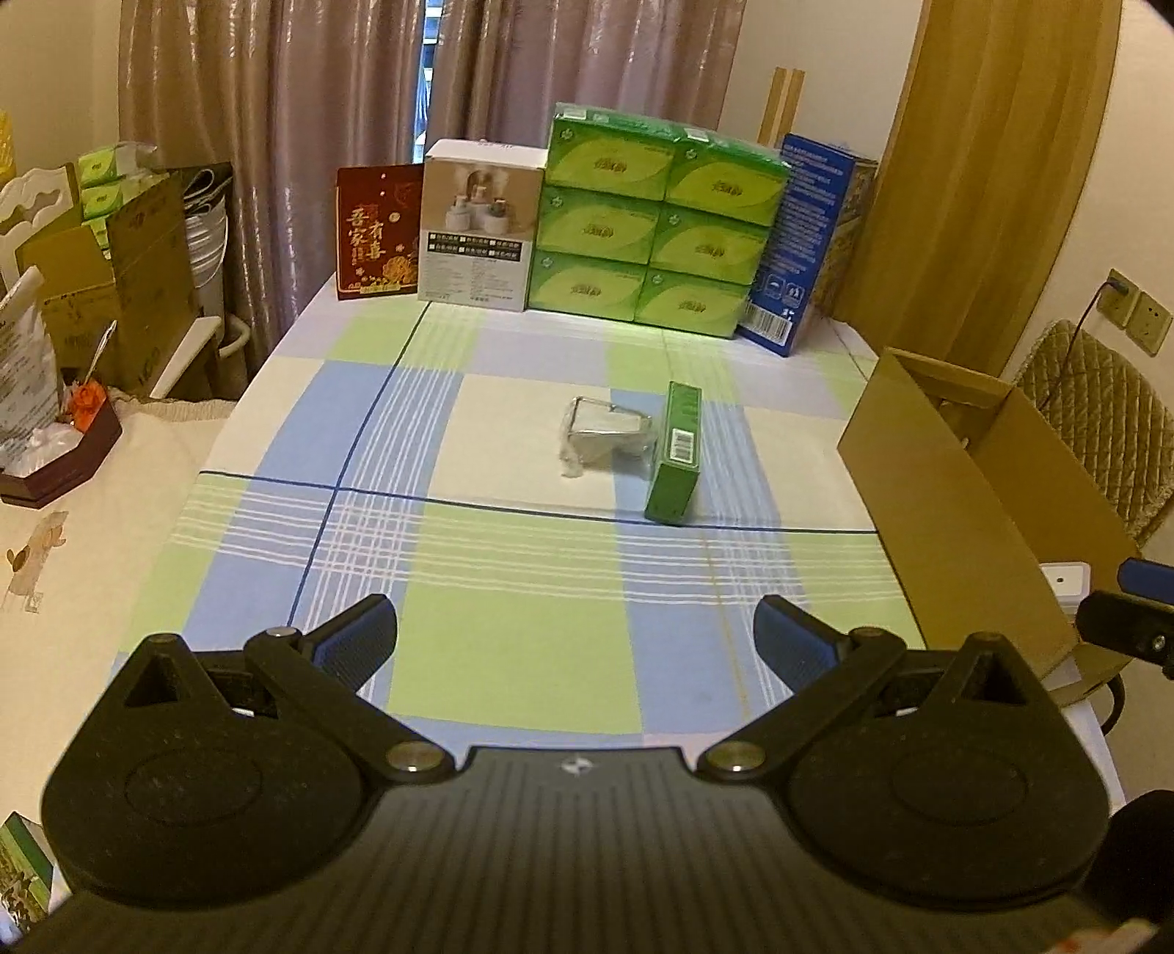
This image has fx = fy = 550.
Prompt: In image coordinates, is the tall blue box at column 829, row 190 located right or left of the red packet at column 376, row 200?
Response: right

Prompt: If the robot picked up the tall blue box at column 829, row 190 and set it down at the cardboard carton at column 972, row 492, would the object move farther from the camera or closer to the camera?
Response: closer

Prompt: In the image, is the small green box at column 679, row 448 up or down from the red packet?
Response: down

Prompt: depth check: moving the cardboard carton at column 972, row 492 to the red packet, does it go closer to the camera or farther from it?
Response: farther

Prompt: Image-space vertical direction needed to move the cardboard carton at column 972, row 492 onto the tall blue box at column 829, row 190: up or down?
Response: up

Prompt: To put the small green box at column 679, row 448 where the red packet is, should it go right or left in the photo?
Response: left

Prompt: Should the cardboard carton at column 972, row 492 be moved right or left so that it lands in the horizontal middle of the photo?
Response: left

